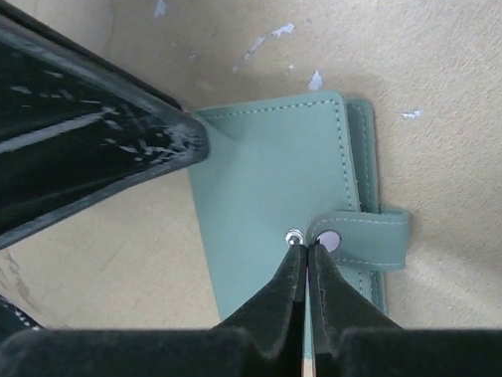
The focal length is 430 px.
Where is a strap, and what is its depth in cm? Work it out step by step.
Pixel: (373, 233)
Edges: (357, 212), (357, 268)
Apparent size = 268 - 212 = 56 px
Actual size ≈ 2.1 cm
Distance from the camera = focal length * actual size / apparent size = 430 * 2.1 / 56 = 16.1 cm
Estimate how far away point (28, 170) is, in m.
0.117
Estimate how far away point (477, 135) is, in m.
0.145
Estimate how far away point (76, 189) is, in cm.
12.6
